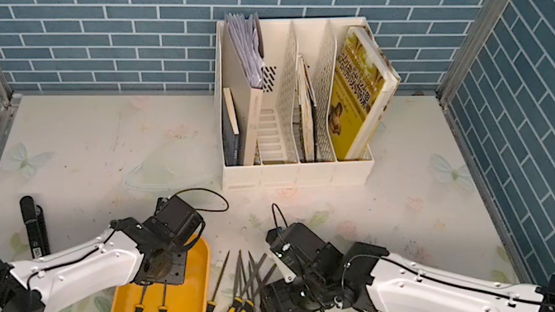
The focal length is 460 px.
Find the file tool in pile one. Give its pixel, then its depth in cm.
(237, 304), 86.7 cm
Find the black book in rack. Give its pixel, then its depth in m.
(233, 143), 0.933 m
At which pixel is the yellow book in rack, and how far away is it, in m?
(366, 83), 0.938 m
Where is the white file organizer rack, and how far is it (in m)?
(296, 96), 0.932 m
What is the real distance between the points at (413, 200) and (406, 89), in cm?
36.6
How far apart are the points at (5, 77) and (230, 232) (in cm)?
73.0
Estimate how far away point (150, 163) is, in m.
1.092
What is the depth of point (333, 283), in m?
0.619
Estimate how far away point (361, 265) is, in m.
0.608
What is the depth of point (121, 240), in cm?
61.4
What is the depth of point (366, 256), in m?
0.615
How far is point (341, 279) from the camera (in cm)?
60.3
